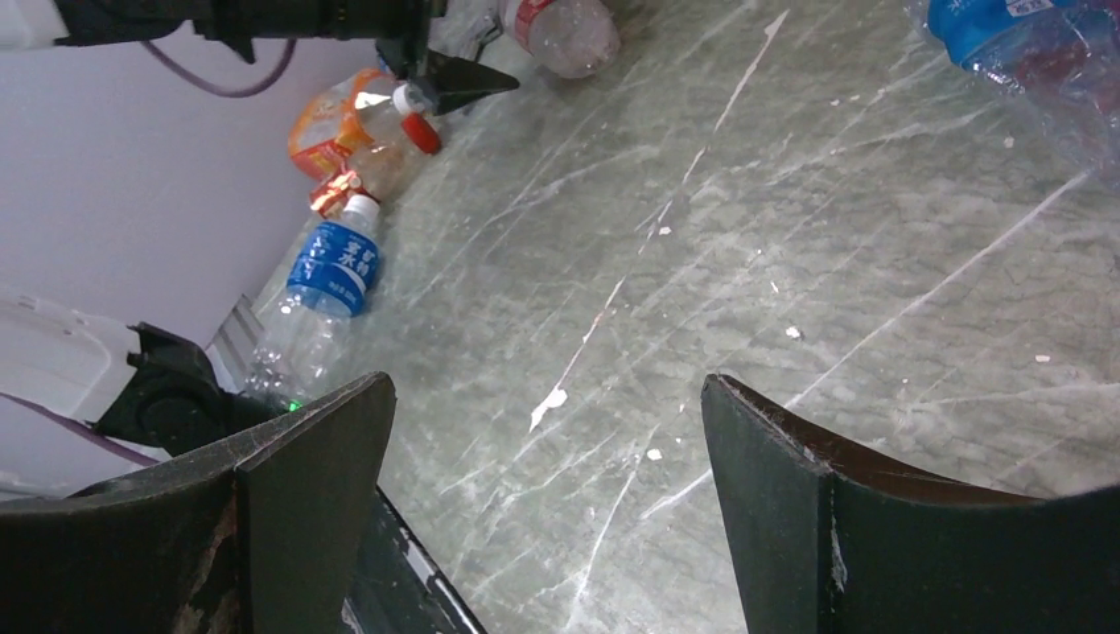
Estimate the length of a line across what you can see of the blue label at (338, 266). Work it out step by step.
True span ≈ 6.8 cm
Opposite edges: (301, 250), (373, 281)
Apparent span = √((373 − 301)² + (281 − 250)²) = 78 px
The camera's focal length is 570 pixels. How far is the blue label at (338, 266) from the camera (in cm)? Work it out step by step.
Depth = focal length × true span / apparent span = 570 × 6.8 / 78 = 49.7 cm
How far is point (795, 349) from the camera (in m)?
0.28
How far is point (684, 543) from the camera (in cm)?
27.4
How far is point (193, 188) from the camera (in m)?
0.65
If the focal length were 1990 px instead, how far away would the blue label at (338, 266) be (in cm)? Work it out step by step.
Depth = focal length × true span / apparent span = 1990 × 6.8 / 78 = 173.5 cm
